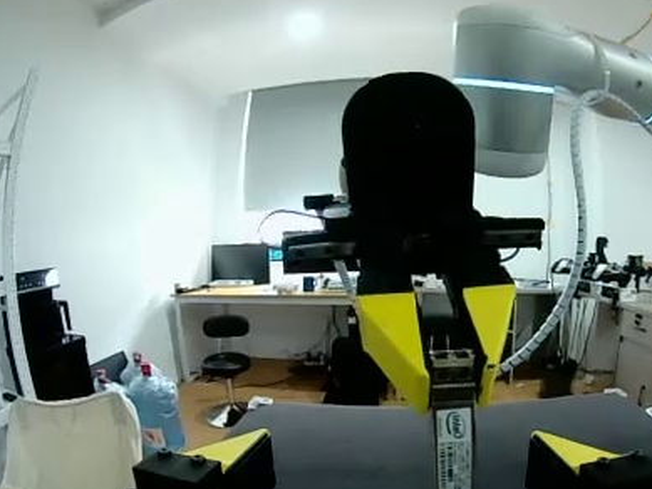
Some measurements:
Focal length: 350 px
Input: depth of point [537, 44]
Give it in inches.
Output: 8.7 in
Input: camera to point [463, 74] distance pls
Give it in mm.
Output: 269 mm
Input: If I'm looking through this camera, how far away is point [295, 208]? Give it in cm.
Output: 312.4 cm
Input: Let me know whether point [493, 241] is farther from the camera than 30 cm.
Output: no
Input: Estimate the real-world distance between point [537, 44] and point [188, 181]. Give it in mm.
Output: 3015 mm
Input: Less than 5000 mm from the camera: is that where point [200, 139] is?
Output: yes
